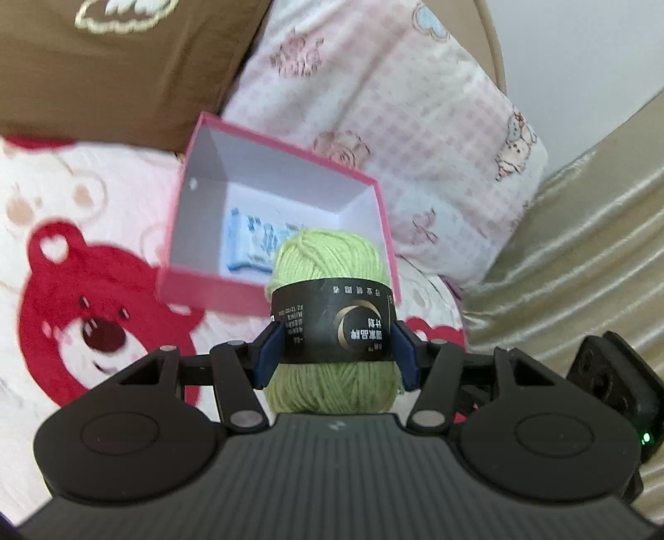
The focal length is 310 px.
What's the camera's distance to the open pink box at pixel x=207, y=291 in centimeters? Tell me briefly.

Close to 28.0 cm.

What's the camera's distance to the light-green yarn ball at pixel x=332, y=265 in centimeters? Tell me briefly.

Close to 14.3 cm.

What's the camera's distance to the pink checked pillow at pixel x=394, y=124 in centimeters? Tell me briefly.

Close to 43.8 cm.

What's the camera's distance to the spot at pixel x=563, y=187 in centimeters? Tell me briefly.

Close to 73.2 cm.

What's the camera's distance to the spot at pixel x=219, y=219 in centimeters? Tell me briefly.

Close to 39.8 cm.

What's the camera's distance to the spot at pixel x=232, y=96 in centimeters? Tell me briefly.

Close to 39.7 cm.

